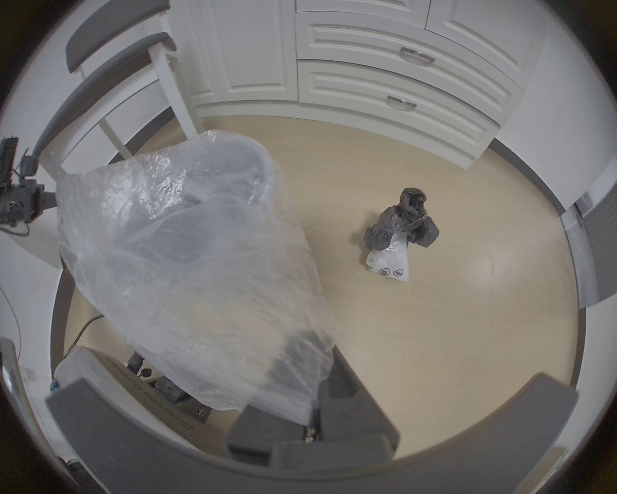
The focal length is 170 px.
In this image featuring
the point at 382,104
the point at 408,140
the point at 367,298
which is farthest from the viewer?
the point at 408,140

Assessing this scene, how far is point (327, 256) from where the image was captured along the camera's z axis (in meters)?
0.380

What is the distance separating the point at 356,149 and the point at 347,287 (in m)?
0.488

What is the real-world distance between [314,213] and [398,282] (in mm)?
266

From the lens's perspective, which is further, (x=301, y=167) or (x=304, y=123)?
(x=304, y=123)

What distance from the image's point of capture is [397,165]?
1.681 feet

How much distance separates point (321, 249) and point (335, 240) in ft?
0.135

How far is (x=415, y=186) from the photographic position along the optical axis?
0.472m

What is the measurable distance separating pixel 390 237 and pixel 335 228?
0.148 metres

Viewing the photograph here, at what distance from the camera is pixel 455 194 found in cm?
46.8

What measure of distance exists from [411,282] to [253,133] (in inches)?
30.29

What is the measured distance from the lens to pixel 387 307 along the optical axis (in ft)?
1.090

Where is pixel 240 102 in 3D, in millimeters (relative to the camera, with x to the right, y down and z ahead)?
(-325, -699, 612)

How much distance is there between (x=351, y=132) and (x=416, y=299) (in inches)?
25.43

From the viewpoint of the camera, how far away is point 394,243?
30.1 cm

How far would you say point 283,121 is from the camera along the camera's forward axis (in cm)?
63.8

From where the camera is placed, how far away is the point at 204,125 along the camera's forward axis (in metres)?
0.666

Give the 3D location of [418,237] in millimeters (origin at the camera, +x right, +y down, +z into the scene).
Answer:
(184, -16, 247)

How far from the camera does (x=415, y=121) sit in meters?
0.470

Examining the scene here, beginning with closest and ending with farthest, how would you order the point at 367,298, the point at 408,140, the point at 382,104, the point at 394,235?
1. the point at 394,235
2. the point at 367,298
3. the point at 382,104
4. the point at 408,140

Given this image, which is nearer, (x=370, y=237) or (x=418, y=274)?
(x=370, y=237)

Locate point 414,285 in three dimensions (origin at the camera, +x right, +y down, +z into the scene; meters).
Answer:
(0.250, 0.088, 0.349)

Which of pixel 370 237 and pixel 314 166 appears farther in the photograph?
pixel 314 166
